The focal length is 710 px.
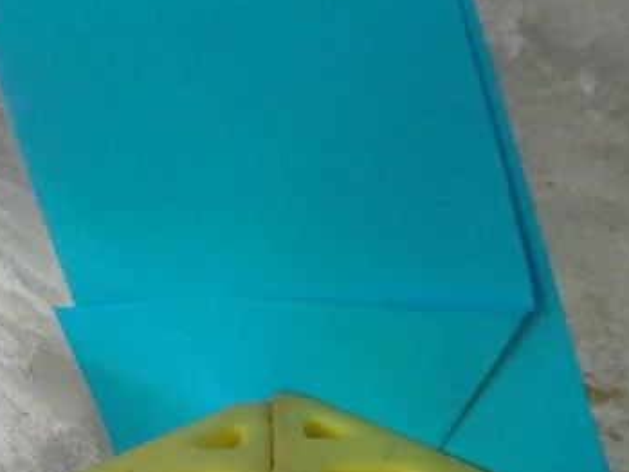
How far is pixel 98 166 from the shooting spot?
0.113 meters

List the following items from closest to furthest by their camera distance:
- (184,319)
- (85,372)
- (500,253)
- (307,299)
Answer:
(500,253), (307,299), (184,319), (85,372)

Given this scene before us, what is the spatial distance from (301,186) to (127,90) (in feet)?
0.118

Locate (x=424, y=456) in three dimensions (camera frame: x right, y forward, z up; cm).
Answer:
(1.1, 7.7, -2.3)

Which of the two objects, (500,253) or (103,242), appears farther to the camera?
(103,242)

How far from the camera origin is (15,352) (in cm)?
18.2

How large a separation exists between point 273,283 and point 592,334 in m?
0.040

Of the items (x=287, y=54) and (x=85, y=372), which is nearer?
(x=287, y=54)

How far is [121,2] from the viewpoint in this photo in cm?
9.2

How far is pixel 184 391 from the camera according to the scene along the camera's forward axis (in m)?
0.116

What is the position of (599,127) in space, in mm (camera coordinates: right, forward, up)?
(21, 53, 8)

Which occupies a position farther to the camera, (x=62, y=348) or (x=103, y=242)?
(x=62, y=348)

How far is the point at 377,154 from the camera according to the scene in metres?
0.069

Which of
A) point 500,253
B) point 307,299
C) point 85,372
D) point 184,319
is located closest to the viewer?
point 500,253

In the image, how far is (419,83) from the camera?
2.47 inches

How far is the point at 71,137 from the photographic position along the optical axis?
117mm

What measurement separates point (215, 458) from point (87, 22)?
6.4cm

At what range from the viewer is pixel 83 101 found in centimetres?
10.9

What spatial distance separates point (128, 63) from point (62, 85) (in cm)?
2.3

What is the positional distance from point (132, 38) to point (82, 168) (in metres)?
0.032

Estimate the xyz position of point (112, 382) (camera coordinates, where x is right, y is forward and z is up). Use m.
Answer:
(-0.039, 0.138, -0.029)

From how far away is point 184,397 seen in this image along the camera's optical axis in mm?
117
